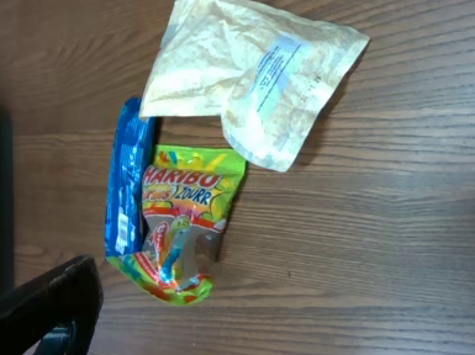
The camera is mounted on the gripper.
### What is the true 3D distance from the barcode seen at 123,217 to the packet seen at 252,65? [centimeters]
24.4 centimeters

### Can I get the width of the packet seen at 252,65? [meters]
0.138 meters

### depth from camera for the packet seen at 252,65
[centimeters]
36.2 centimeters

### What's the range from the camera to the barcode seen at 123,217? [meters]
0.460 meters

